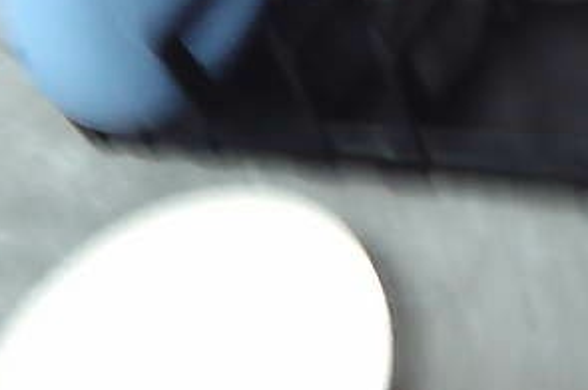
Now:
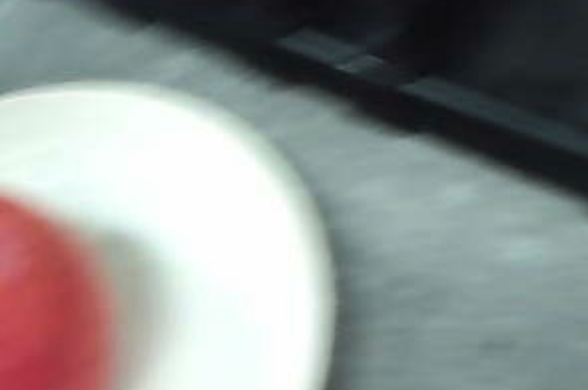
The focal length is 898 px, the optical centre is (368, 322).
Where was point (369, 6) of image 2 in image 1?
[388, 107]
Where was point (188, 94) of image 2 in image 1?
[268, 201]
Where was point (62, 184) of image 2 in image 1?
[189, 282]
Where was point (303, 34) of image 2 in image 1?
[343, 136]
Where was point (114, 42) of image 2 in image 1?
[209, 179]
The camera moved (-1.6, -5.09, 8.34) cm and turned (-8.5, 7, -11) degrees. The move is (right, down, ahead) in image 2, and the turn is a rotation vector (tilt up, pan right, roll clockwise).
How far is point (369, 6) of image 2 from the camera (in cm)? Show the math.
In image 1: (388, 107)
Lens distortion: small
With the camera's turn undone = (388, 107) rotated by (8.5, -7, 11) degrees = (333, -43)
Disparity in y = -43 - 6 = -49 px
Pixels from centre = -43 - 322 = -365 px
Depth = (focal length · move down - pixels from centre · move ahead) / disparity = (898 · (-5.09) - (-365) · 8.34) / (-49) = (-4570.82 - (-3044.1)) / (-49) = -1526.72 / (-49) = 31.2 cm
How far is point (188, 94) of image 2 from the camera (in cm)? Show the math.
In image 1: (268, 201)
Lens distortion: small
With the camera's turn undone = (268, 201) rotated by (8.5, -7, 11) degrees = (190, 29)
Disparity in y = 29 - 94 = -65 px
Pixels from centre = 29 - 322 = -293 px
Depth = (focal length · move down - pixels from centre · move ahead) / disparity = (898 · (-5.09) - (-293) · 8.34) / (-65) = (-4570.82 - (-2443.62)) / (-65) = -2127.2 / (-65) = 32.7 cm
